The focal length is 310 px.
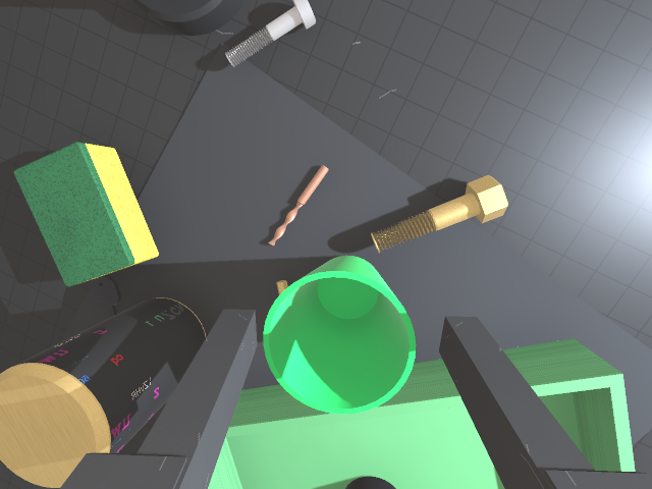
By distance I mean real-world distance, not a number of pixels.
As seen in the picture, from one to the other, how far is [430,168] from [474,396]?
159 millimetres

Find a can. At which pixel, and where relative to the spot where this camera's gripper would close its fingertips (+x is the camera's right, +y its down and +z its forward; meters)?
(94, 389), offset (-0.130, 0.038, 0.026)

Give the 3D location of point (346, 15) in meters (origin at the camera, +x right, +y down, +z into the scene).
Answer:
(0.014, -0.155, 0.213)

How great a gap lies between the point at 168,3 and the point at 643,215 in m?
0.344

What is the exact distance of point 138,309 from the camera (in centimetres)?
23.5

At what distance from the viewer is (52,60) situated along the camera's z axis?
9.62 inches

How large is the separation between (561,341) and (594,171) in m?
0.121

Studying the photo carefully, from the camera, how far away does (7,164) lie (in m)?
0.264

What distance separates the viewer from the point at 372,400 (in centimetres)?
15.8

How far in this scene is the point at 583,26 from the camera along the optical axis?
0.647 ft

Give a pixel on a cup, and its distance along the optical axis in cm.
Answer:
[339, 338], 21.8 cm

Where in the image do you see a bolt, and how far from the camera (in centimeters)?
(477,203), 20.2 centimeters

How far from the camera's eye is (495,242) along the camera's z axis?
0.735 ft

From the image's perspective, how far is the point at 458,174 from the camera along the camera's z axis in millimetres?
221

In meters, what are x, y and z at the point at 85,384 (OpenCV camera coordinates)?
(-0.123, 0.072, 0.161)

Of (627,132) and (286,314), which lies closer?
(286,314)

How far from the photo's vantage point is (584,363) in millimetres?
201

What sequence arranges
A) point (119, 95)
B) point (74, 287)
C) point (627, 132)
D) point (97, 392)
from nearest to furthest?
1. point (97, 392)
2. point (627, 132)
3. point (119, 95)
4. point (74, 287)

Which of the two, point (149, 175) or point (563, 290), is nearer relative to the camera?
point (563, 290)

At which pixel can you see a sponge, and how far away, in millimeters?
(86, 212), 223 millimeters

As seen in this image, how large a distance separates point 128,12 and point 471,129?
26.1 centimetres
